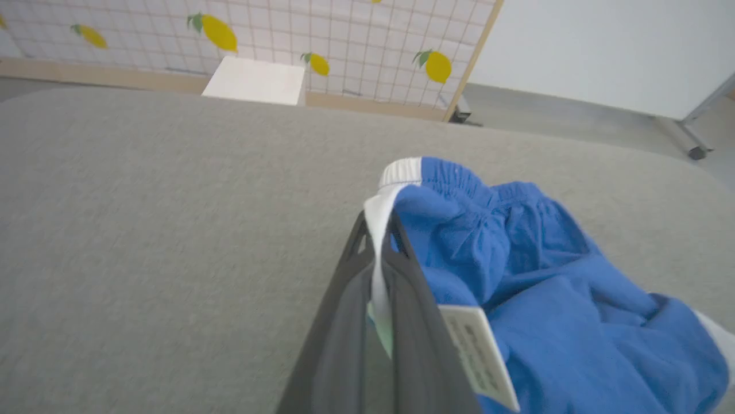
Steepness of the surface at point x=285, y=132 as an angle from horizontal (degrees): 0 degrees
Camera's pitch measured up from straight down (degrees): 38 degrees
